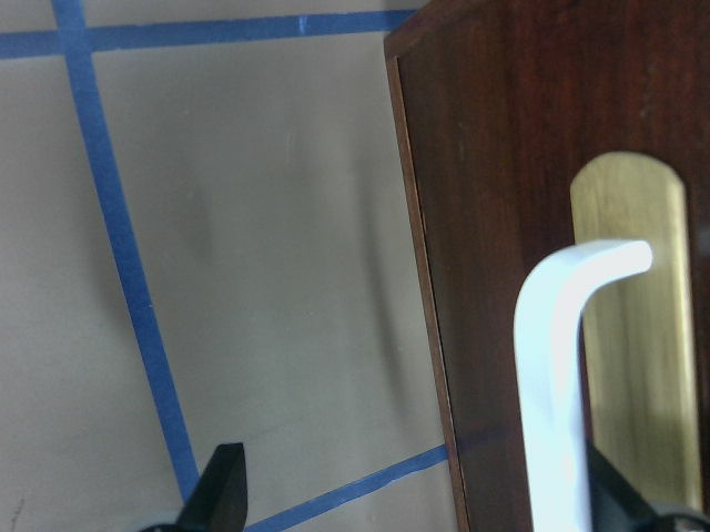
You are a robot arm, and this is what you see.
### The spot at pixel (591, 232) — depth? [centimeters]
14.9

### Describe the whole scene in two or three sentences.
A dark reddish-brown wooden panel with a white curved piece and a brass-coloured plate with a rounded end is on the right. To the left is a pale grey surface marked with lines of blue tape. Black parts that look like gripper fingers show at the bottom edge.

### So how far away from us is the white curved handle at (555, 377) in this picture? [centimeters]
12.8

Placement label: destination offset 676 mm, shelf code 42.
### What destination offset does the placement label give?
676 mm

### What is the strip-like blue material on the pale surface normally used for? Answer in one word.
Marking

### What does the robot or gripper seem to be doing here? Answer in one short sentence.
It seems to be reaching for or pulling a handle on a wooden panel.

